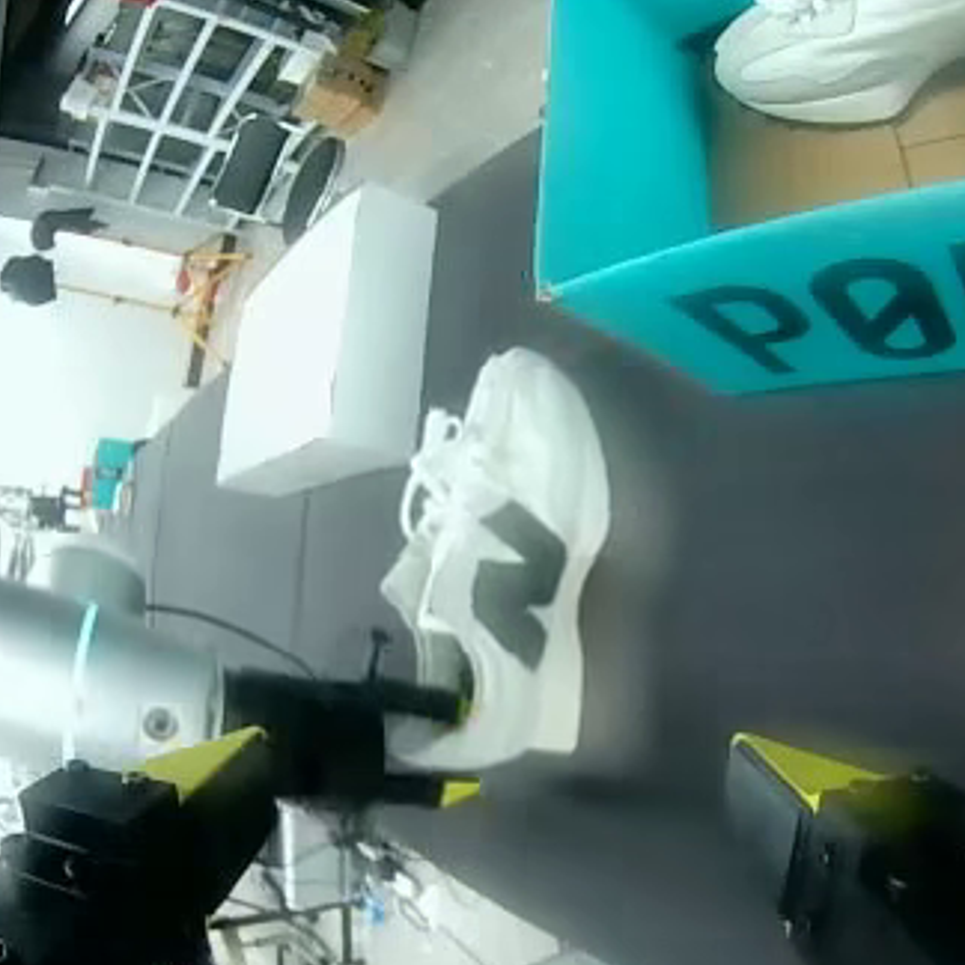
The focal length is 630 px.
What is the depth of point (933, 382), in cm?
26.1
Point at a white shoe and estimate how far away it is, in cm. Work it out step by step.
Location: (504, 501)
Edge pixels: (463, 769), (525, 353)
Apparent size = √((525 - 463)² + (769 - 353)²) = 421 px
Physical size ≈ 28.5 cm
Distance = focal length × physical size / apparent size = 630 × 28.5 / 421 = 42.6 cm
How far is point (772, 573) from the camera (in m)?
0.327
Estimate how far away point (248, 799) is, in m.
0.105
